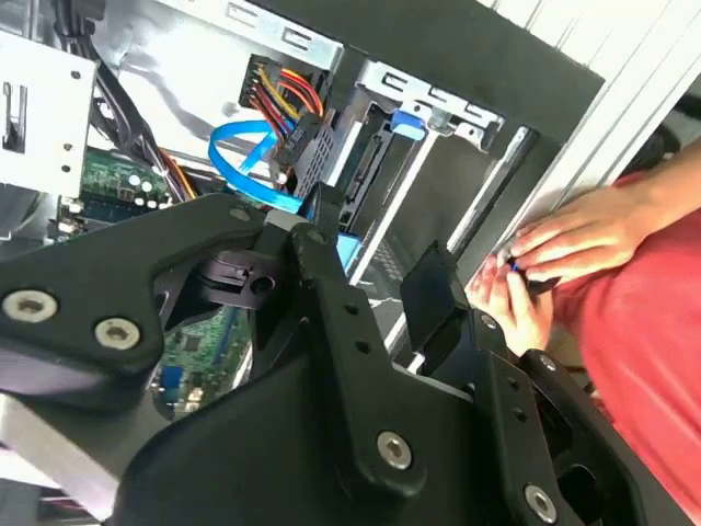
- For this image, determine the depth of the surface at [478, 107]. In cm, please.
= 21.1
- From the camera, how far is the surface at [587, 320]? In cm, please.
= 71.8
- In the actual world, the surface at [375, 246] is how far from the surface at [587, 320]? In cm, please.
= 60.4
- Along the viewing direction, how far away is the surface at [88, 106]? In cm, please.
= 17.2
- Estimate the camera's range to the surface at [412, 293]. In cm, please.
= 15.2
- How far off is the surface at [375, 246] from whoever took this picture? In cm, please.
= 26.3
